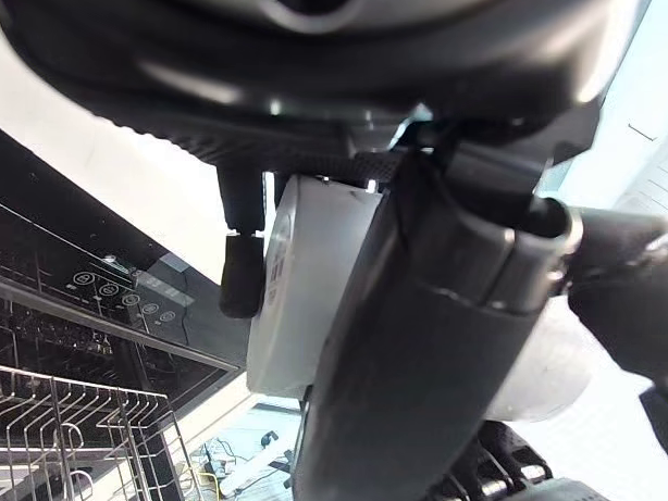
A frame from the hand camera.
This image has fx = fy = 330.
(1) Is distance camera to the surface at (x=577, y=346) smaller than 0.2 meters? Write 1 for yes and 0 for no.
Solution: 1
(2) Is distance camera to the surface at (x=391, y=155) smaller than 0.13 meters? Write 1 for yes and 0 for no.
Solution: 1
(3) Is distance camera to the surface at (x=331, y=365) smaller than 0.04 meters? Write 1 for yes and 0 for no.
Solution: 0
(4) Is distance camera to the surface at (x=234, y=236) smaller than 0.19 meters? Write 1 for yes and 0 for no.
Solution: 1
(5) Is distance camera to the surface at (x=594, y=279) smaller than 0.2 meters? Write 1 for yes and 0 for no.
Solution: 1
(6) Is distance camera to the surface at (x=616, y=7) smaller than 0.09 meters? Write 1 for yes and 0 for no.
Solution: 1
